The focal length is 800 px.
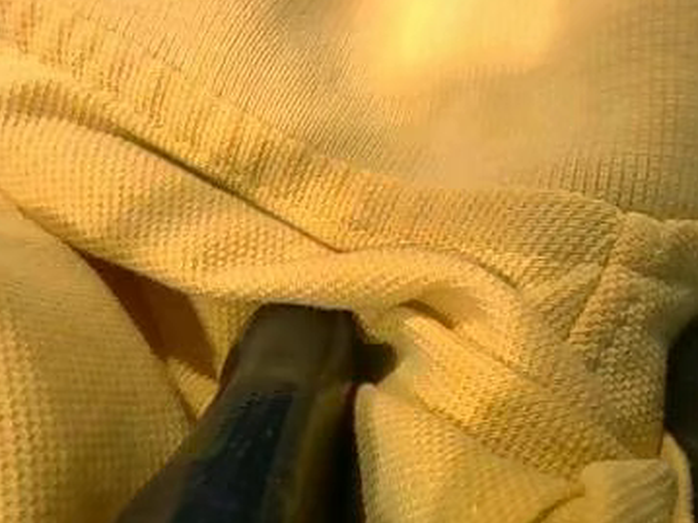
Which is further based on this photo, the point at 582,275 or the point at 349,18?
the point at 349,18

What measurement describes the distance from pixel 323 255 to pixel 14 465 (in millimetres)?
38

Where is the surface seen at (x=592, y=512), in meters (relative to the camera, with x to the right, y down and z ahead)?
(0.020, 0.020, 0.061)

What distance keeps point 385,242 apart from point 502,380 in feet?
0.081

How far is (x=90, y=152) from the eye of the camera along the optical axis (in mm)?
96

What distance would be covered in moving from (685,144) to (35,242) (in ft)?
0.236

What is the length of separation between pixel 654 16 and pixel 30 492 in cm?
7.6

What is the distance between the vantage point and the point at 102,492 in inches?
2.87

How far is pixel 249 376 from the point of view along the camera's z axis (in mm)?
78

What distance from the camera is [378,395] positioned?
0.255 ft

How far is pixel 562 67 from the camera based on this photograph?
86 millimetres

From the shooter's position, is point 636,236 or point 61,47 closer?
point 636,236

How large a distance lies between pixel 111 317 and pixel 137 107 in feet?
0.080

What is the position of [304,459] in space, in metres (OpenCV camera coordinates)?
(-0.004, 0.017, 0.067)

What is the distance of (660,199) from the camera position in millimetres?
75

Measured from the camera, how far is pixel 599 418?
70 millimetres

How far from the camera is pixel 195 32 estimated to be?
3.85 inches

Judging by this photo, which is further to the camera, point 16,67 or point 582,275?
point 16,67

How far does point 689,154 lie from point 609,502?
0.037 metres

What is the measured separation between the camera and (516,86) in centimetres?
8.9

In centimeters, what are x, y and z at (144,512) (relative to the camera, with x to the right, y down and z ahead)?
(-1.6, 2.0, 6.3)
